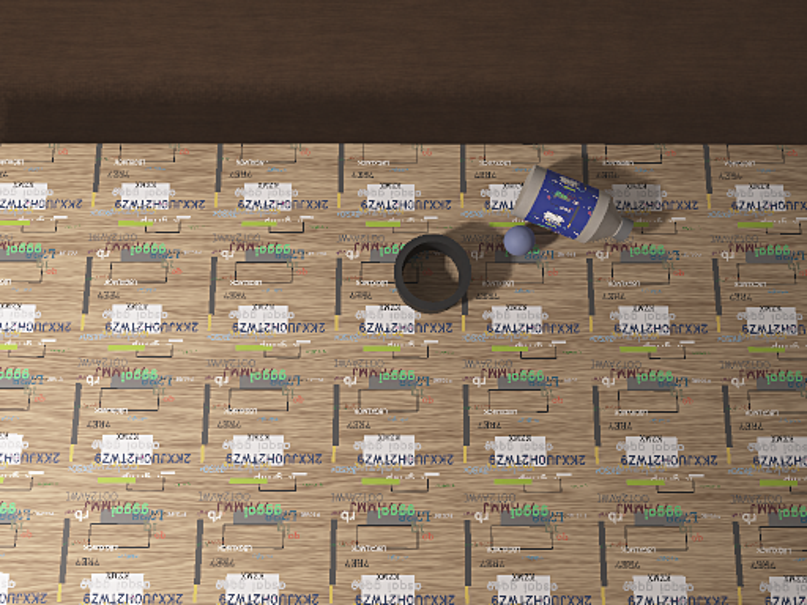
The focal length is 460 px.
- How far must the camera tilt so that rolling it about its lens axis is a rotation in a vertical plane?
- approx. 83°
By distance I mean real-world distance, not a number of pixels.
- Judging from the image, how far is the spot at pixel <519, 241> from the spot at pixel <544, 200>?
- approx. 5.8 cm
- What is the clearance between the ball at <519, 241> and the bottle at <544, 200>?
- approx. 0.7 cm
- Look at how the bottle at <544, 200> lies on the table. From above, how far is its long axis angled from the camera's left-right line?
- approx. 23°
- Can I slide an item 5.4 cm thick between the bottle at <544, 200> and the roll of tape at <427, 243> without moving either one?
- yep
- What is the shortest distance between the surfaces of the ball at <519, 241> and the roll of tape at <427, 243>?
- approx. 5.6 cm
